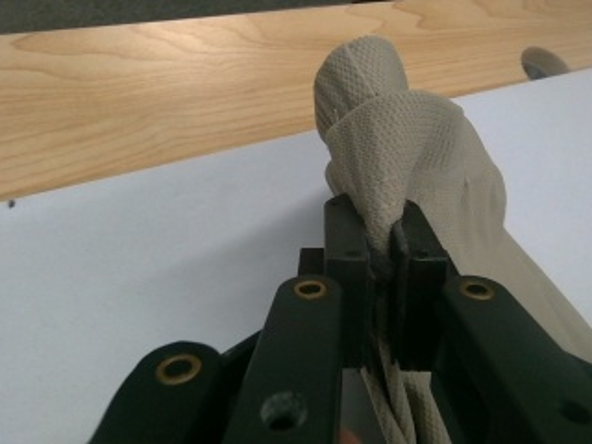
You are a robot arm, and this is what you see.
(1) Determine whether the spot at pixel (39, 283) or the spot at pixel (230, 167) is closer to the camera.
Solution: the spot at pixel (39, 283)
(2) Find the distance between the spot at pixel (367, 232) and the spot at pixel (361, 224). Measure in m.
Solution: 0.002 metres
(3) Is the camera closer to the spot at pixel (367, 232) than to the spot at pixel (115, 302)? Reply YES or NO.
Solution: YES
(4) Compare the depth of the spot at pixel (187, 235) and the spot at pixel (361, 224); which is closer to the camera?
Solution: the spot at pixel (361, 224)
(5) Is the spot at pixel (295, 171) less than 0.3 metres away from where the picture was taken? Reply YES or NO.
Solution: YES
